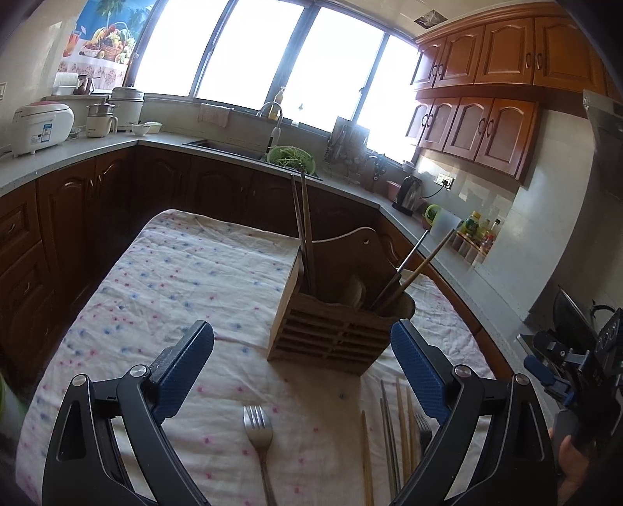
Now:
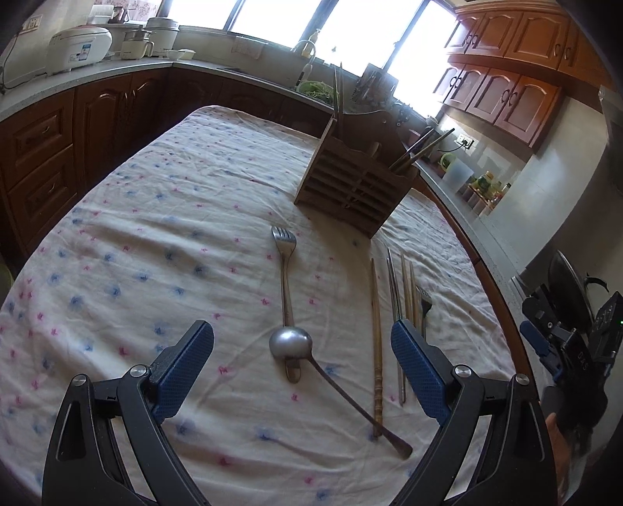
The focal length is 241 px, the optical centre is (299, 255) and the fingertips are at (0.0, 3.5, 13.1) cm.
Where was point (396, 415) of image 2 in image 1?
out of view
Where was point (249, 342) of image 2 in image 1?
out of view
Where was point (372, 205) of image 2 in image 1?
[359, 351]
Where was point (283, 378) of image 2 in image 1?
out of view
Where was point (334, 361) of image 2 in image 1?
out of view
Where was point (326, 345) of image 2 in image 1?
out of view
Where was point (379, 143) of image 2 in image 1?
[362, 285]
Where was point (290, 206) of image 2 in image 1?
[263, 368]
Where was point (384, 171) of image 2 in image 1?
[370, 317]
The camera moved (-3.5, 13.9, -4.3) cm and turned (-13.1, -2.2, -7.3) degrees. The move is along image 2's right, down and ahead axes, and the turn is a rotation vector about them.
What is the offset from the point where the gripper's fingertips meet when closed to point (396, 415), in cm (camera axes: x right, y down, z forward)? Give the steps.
Same point in image 1: out of view, so can't triangulate
Depth ≈ 17.8 cm
Right of the camera ≈ 9.2 cm
Down from the camera ≈ 15.2 cm
Offset = (right, down, depth) - fingertips = (9.2, 15.2, 17.8) - (0.0, 3.5, 13.1) = (9.2, 11.7, 4.7) cm
Between the fingers? no
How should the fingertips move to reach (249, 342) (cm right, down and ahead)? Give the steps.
Same point in image 1: out of view, so can't triangulate
Depth ≈ 18.0 cm
Right of the camera ≈ -4.0 cm
Down from the camera ≈ 6.9 cm
Offset = (right, down, depth) - fingertips = (-4.0, 6.9, 18.0) - (0.0, 3.5, 13.1) = (-4.0, 3.4, 4.9) cm
Between the fingers? no
